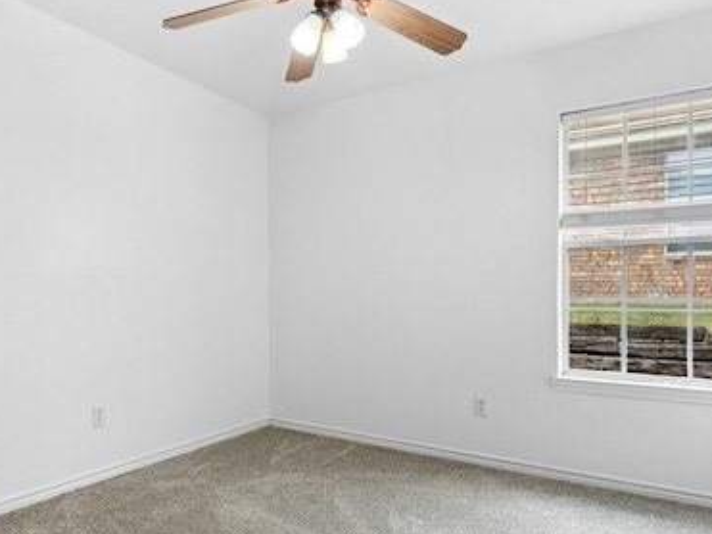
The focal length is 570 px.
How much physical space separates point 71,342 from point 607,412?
2916 millimetres

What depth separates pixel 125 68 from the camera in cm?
326

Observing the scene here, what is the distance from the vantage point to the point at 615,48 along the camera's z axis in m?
3.35

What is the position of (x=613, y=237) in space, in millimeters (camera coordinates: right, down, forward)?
(1389, -150, 3388)

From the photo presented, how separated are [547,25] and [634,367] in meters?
1.87

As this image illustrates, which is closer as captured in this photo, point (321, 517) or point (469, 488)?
point (321, 517)

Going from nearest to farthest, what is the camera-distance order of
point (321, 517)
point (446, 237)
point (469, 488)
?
point (321, 517)
point (469, 488)
point (446, 237)

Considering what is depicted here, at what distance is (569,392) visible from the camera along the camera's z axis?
336 centimetres

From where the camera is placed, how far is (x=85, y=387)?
2916mm

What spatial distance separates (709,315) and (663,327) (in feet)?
0.68

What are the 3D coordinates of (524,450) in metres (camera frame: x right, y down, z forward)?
(0.97, 1.09, 3.46)

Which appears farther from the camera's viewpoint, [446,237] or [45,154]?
[446,237]

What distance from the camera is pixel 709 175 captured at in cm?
319

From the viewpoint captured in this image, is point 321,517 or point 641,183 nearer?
point 321,517

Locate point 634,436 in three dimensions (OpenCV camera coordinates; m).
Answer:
(1.45, 0.91, 3.19)

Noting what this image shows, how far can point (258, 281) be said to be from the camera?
14.1 ft

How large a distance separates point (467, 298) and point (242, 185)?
70.8 inches

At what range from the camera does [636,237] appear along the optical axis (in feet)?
10.9

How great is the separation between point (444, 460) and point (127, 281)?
225 cm

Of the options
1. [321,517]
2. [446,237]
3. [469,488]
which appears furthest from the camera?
[446,237]

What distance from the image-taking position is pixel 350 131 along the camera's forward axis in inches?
162

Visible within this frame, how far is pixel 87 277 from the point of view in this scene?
2.97m

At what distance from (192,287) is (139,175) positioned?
2.65 ft
